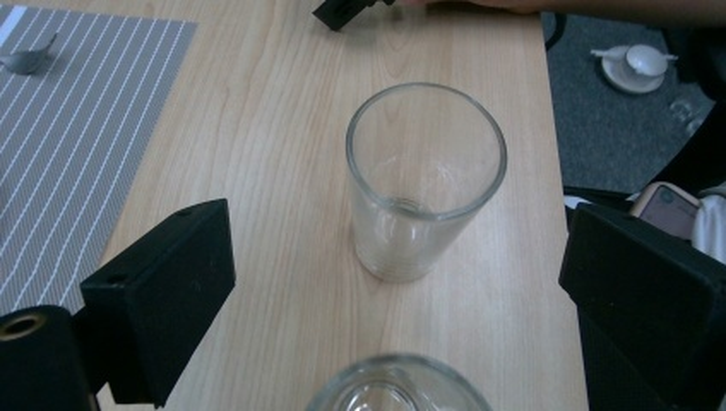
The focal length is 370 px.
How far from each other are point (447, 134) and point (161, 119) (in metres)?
0.223

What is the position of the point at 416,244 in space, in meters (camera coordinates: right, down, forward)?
(0.023, 0.017, 0.163)

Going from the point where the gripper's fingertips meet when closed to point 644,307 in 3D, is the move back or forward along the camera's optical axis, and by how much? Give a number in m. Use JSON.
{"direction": "back", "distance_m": 0.041}

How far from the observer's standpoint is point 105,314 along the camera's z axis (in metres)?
0.060

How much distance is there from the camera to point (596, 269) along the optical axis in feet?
0.279

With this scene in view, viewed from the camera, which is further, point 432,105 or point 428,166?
point 428,166

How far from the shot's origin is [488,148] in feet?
0.510

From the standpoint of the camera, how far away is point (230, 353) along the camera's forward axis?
21.5 cm

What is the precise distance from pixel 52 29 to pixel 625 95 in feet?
4.211

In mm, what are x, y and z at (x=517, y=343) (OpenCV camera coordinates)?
(92, 82, 220)

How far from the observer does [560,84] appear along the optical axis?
1082mm

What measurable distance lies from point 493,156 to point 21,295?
0.283 metres

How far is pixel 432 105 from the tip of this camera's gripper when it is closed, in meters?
0.077

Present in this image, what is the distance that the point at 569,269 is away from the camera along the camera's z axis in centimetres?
9.5

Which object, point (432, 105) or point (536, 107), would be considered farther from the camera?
point (536, 107)

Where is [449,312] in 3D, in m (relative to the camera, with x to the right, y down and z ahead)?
(0.053, 0.065, 0.227)

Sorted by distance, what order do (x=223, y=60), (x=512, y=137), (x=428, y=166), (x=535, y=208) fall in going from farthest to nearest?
(x=223, y=60), (x=512, y=137), (x=535, y=208), (x=428, y=166)

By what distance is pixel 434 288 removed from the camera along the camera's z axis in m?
0.233

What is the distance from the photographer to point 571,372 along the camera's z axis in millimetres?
214

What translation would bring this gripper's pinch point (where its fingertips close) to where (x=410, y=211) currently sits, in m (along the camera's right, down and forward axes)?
(0.007, -0.005, 0.022)

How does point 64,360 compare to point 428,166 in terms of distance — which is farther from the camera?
point 428,166

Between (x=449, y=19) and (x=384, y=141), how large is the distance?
8.22 inches

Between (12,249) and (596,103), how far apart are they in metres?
1.251

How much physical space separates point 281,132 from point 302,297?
4.88 inches

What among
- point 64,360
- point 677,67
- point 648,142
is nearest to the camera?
point 64,360

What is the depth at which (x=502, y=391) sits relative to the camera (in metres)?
0.209

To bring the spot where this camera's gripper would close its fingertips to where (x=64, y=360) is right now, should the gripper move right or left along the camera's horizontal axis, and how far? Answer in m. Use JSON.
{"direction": "left", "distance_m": 0.052}
